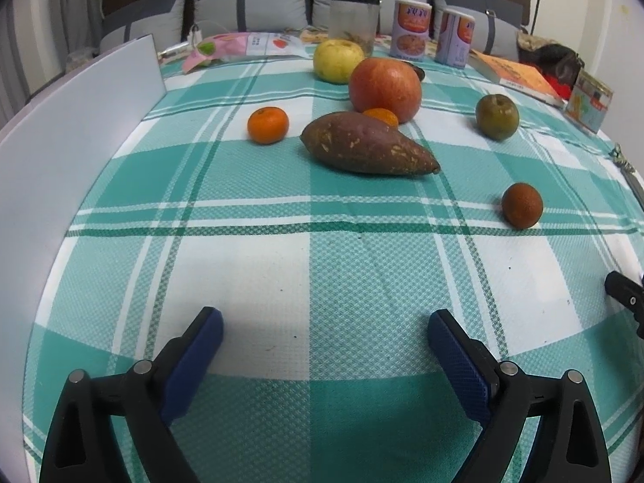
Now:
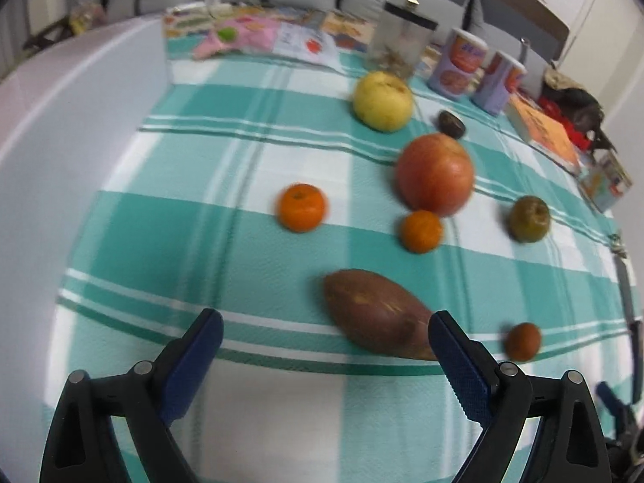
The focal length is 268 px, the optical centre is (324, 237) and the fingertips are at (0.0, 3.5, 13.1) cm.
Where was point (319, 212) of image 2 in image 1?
[280, 121]
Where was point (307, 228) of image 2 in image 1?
[274, 139]
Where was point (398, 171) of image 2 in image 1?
[351, 92]
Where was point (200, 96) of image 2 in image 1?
[190, 92]
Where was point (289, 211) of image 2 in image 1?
[253, 124]
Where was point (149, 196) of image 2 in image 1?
[148, 150]
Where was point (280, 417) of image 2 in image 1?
[242, 275]
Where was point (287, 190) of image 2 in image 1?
[253, 113]
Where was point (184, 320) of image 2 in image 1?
[166, 214]
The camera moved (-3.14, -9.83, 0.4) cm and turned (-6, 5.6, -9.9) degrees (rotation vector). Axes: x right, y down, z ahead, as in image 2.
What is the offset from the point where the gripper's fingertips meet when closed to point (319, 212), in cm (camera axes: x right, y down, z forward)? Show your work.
Match in image 1: (280, 121)
Lens distortion: too large to triangulate
Estimated depth ≈ 16.9 cm
Right of the camera = (x - centre x) × depth / focal length = (319 - 324) × 16.9 / 268 = -0.3 cm
Down from the camera = (y - centre y) × depth / focal length = (212 - 237) × 16.9 / 268 = -1.6 cm
From the fingertips = (right, down, depth) - fingertips = (-0.3, -1.6, 16.9) - (0.0, 3.5, 13.1) = (-0.3, -5.1, 3.8) cm
Between the fingers? no
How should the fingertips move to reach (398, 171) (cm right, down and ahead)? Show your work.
Match in image 1: (351, 92)
Lens distortion: too large to triangulate
Estimated depth ≈ 20.4 cm
Right of the camera ≈ 5.9 cm
Down from the camera ≈ -5.3 cm
From the fingertips = (right, down, depth) - fingertips = (5.9, -5.3, 20.4) - (0.0, 3.5, 13.1) = (5.9, -8.8, 7.3) cm
Between the fingers? no
